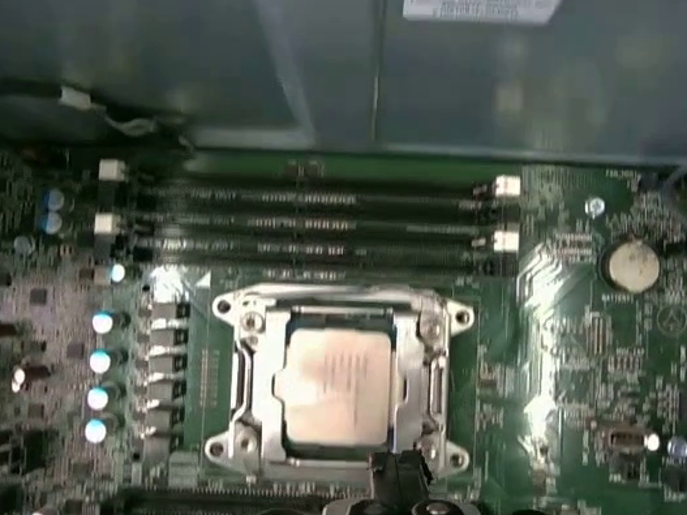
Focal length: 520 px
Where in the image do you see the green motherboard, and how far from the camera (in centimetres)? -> <588, 344>, 20.0 centimeters
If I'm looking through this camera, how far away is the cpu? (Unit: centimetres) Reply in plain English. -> The cpu sits about 19.4 centimeters away.
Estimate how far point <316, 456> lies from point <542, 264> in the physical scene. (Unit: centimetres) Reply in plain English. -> Somewhere around 11.7 centimeters.
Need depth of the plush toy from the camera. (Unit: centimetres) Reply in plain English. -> I can't see the plush toy here.
